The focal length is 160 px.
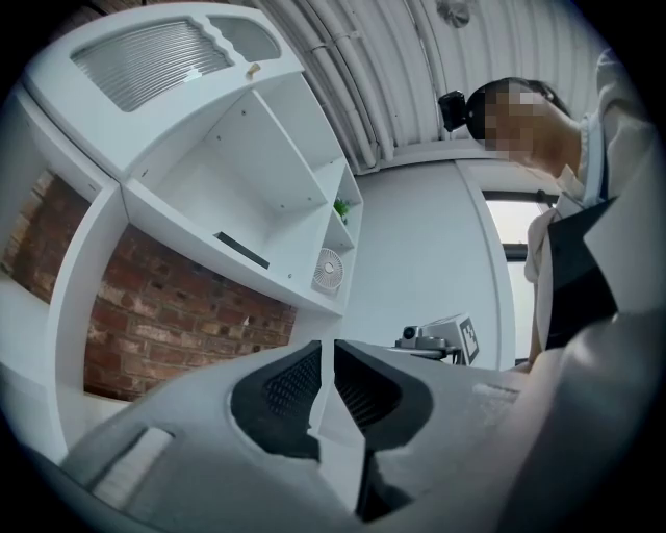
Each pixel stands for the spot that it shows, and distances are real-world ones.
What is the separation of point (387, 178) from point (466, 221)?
2.637ft

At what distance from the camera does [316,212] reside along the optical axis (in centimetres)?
51.7

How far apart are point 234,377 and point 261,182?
0.567 meters

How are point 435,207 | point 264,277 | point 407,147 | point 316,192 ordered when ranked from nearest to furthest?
point 264,277, point 316,192, point 435,207, point 407,147

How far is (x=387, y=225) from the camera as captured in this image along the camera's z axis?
3.639 feet

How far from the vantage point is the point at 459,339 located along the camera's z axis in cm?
13.9

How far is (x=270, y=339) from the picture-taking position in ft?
2.140

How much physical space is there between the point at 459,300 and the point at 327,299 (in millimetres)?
749

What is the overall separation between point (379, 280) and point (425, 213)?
614 mm

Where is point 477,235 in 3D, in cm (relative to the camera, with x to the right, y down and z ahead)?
(94.5, -18.9, 80.1)

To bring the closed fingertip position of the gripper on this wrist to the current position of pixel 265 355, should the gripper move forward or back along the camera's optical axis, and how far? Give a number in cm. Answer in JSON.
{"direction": "back", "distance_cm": 3.0}

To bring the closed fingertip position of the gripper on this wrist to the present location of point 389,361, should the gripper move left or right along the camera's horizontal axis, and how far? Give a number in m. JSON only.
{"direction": "right", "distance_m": 0.023}

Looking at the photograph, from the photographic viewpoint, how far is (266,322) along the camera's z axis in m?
0.642

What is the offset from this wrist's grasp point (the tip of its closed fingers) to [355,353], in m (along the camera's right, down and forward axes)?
(0.006, 0.000, -0.023)

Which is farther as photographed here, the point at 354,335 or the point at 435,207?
the point at 435,207

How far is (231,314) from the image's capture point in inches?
19.65

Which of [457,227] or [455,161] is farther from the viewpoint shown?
[455,161]

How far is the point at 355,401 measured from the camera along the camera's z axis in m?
0.081

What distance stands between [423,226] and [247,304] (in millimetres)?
1137

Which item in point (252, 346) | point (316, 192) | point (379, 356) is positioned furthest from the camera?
point (252, 346)

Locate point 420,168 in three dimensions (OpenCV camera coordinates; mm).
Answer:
(840, -915, 1232)

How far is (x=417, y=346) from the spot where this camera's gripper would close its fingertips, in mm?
128

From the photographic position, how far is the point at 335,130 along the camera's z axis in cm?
104.6

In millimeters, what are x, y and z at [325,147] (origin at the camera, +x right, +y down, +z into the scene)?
(-30, -527, 607)

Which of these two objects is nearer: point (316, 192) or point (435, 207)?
point (316, 192)

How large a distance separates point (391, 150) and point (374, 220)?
0.607 m

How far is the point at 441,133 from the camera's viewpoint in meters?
1.039
